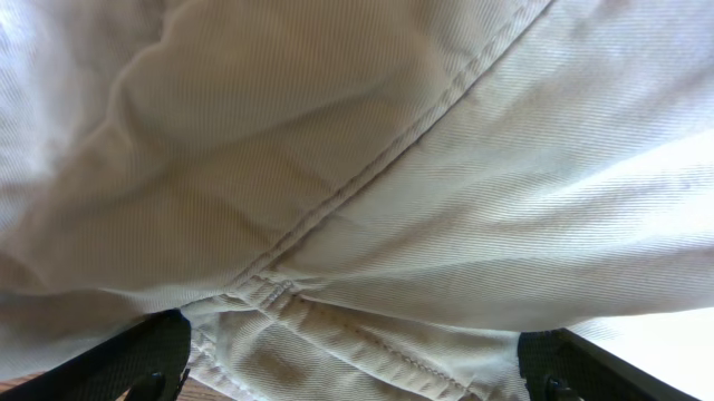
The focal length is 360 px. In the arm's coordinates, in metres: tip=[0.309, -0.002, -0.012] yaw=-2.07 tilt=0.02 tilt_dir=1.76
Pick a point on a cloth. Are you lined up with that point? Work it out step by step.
Cloth: pixel (357, 179)
Where the gripper would land: (355, 321)
Offset right in the image ≈ -0.001 m
Offset up in the image ≈ 0.041 m
Image right, in the arm's axes = (cos(yaw), sin(yaw)) = (cos(-2.07), sin(-2.07)) = (-0.479, -0.878)
Image up, in the arm's axes = (-sin(yaw), cos(yaw)) = (0.878, -0.479)
Move = offset right × image right + offset up × image up = -0.001 × (-0.479, -0.878) + 0.041 × (0.878, -0.479) = (0.036, -0.019) m
Target = tip + move = (0.309, -0.002) + (0.036, -0.019) = (0.345, -0.021) m
Distance to move = √(0.036² + (-0.019)²) = 0.041 m
Lined up (within 0.02 m)? 0.041 ≥ 0.02, so no
